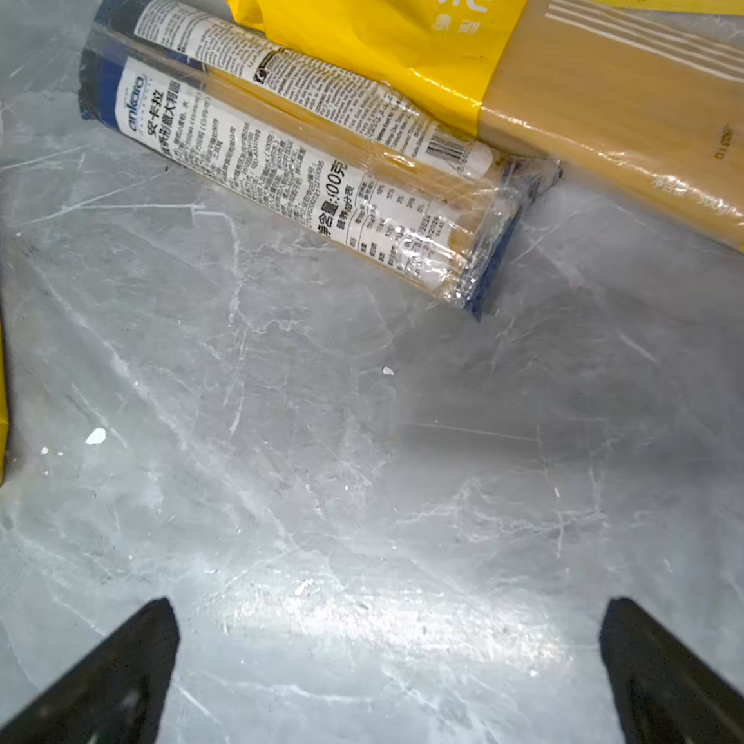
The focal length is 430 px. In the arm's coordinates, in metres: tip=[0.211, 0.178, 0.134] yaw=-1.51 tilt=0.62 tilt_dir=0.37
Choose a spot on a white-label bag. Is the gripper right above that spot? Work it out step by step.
White-label bag: at (295, 153)
Spot straight below the gripper: (435, 511)
Gap right in the picture ~ -0.062 m
Gap up in the picture ~ 0.165 m
Picture right, in the arm's axes = (cos(yaw), sin(yaw)) = (cos(-1.51), sin(-1.51)) = (0.061, -0.998)
Picture up, in the arm's axes = (-sin(yaw), cos(yaw)) = (0.998, 0.061)
Move = gap right * picture right + gap up * picture up = -0.062 * (0.061, -0.998) + 0.165 * (0.998, 0.061) = (0.161, 0.072) m
Target = tip + move = (0.211, 0.178) + (0.161, 0.072) = (0.372, 0.250) m
Length of the move = sqrt(0.161**2 + 0.072**2) = 0.176 m
Lined up (within 0.02 m)? 0.176 >= 0.02, so no
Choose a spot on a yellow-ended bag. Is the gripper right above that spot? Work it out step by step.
Yellow-ended bag: at (610, 99)
Spot straight below the gripper: (435, 511)
Gap right in the picture ~ 0.083 m
Gap up in the picture ~ 0.173 m
Picture right, in the arm's axes = (cos(yaw), sin(yaw)) = (cos(-1.51), sin(-1.51)) = (0.061, -0.998)
Picture up, in the arm's axes = (-sin(yaw), cos(yaw)) = (0.998, 0.061)
Move = gap right * picture right + gap up * picture up = 0.083 * (0.061, -0.998) + 0.173 * (0.998, 0.061) = (0.178, -0.072) m
Target = tip + move = (0.211, 0.178) + (0.178, -0.072) = (0.389, 0.106) m
Length of the move = sqrt(0.178**2 + (-0.072)**2) = 0.192 m
Lined up (within 0.02 m)? 0.192 >= 0.02, so no
